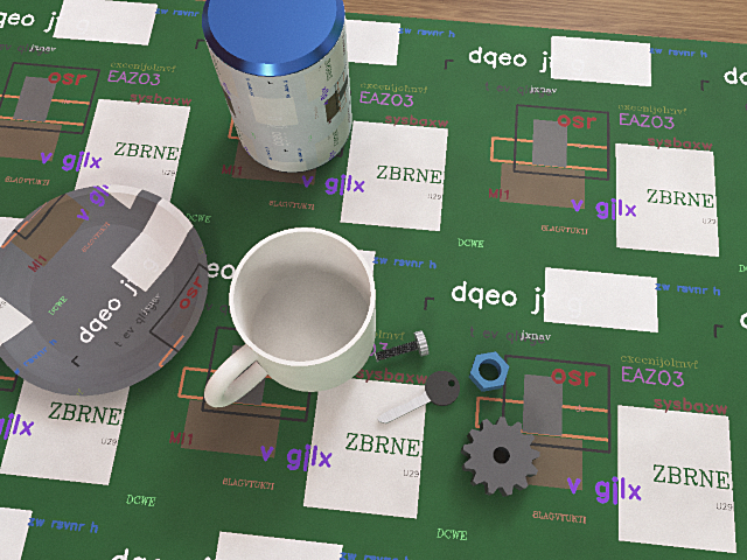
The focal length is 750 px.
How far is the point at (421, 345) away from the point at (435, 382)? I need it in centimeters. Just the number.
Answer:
2.3
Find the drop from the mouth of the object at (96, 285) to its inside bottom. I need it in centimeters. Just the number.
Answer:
0.9
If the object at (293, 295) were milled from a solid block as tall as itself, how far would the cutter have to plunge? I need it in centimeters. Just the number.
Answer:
5.8
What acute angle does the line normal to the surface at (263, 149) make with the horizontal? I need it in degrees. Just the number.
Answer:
0
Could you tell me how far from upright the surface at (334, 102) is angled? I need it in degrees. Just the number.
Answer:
0
